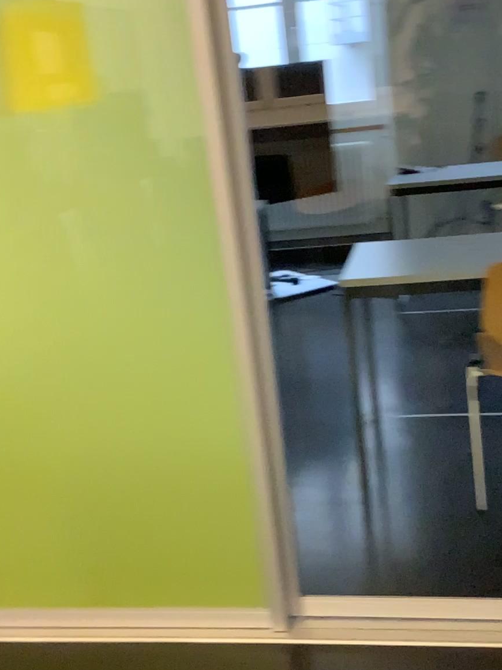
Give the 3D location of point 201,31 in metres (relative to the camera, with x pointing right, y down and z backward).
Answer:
(-0.10, -0.64, -1.99)

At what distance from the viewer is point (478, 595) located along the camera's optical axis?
239cm

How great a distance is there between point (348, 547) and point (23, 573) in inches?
36.9

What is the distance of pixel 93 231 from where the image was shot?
7.19 ft

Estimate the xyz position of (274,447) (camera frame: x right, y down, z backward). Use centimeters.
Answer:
(6, 28, -230)

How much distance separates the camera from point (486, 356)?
283cm

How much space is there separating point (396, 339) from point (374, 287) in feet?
5.28

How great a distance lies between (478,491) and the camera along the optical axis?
9.89ft

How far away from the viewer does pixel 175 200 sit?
83.9 inches

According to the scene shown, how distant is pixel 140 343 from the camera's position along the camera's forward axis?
2250mm

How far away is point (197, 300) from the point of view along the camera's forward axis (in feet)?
7.18

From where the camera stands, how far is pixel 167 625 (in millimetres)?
2438

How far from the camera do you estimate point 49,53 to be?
2.08 m

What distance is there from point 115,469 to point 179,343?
15.5 inches

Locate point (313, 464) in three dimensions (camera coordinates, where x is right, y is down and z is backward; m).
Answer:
(0.23, 0.48, -3.38)

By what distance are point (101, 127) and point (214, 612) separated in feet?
4.14
